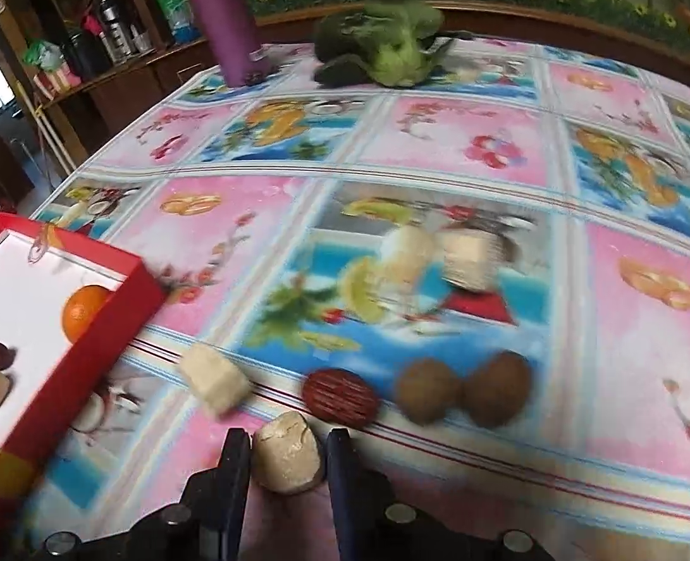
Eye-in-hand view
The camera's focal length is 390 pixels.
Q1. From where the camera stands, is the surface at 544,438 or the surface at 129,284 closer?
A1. The surface at 544,438.

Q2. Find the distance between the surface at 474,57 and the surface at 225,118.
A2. Roughly 27.9 cm in a straight line.

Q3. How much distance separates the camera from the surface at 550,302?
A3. Estimated at 14.9 cm.

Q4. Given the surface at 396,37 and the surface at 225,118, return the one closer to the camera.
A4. The surface at 396,37, by the look of it.

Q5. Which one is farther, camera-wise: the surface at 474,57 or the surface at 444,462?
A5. Farther: the surface at 474,57

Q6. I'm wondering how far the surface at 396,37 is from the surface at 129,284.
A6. Approximately 29.4 cm.

